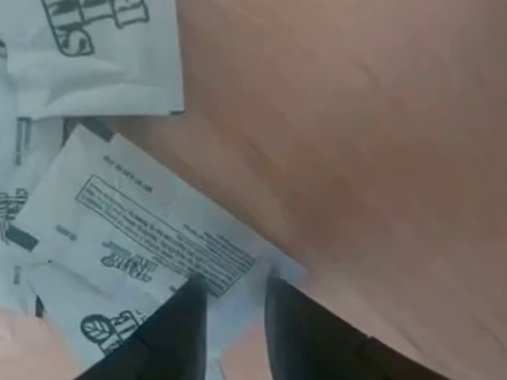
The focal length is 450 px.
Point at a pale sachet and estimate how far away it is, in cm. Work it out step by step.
Location: (89, 31)
Edge pixels: (7, 50), (178, 46)
Size in pixels = √((178 − 7)² + (50 − 46)²) = 171 px
True size ≈ 3.4 cm
Depth = focal length × true size ÷ size in pixels = 450 × 3.4 ÷ 171 = 8.9 cm
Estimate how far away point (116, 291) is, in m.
0.109
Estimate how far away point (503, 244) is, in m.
0.100
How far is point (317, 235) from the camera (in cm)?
10.1
